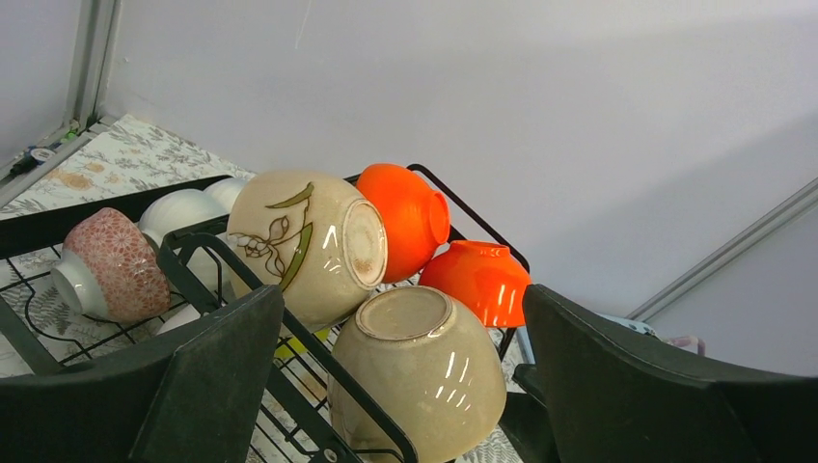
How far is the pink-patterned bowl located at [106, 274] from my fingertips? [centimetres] 33 cm.
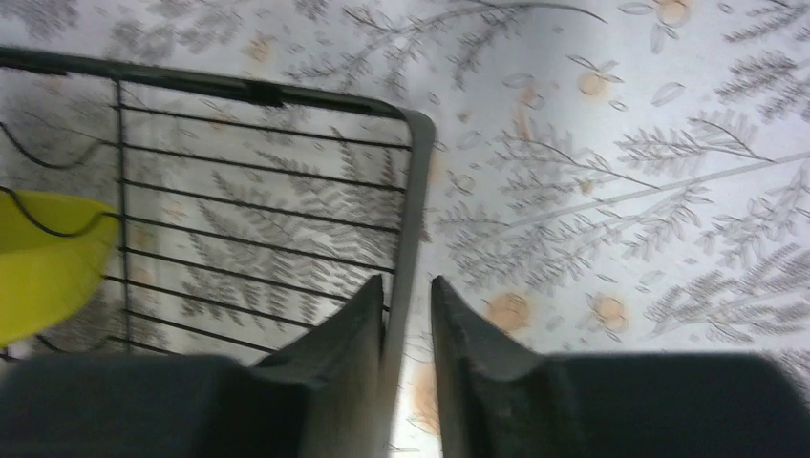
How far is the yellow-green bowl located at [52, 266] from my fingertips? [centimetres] 15 cm.
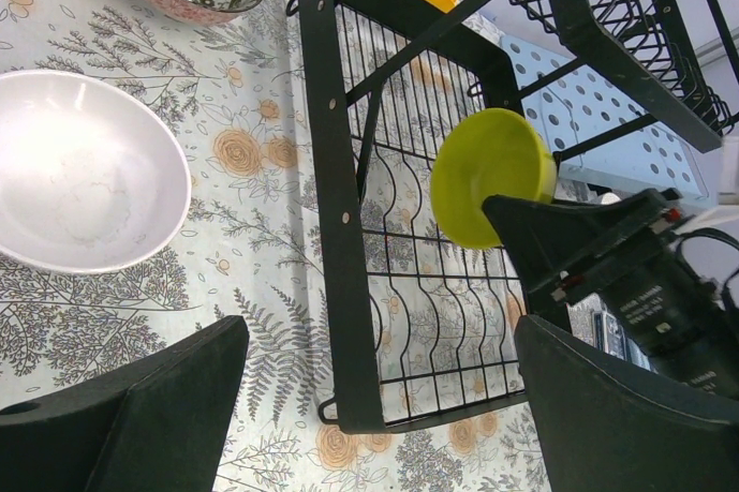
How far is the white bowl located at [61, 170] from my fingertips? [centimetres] 24 cm.
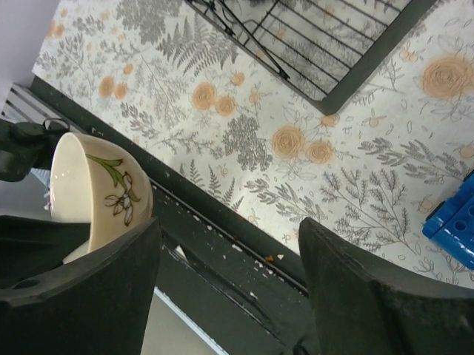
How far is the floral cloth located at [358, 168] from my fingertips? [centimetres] 24 cm.
